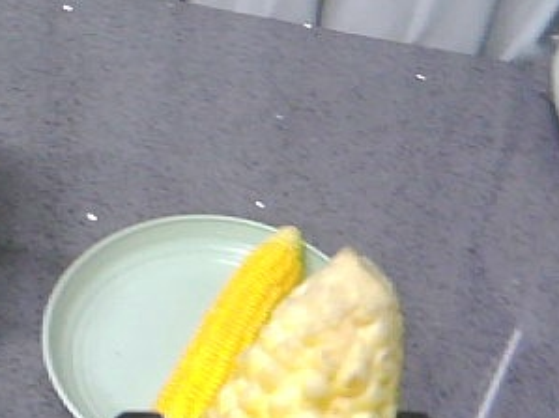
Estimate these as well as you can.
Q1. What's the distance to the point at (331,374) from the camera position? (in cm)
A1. 10.7

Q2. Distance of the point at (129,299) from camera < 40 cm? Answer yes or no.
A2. No.

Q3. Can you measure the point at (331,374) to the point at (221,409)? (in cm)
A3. 1.4

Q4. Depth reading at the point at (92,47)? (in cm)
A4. 79.1

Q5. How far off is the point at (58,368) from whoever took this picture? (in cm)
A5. 51.1

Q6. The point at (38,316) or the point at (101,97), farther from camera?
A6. point at (101,97)

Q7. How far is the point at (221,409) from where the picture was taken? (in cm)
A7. 11.0

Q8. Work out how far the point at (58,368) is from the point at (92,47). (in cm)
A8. 36.2

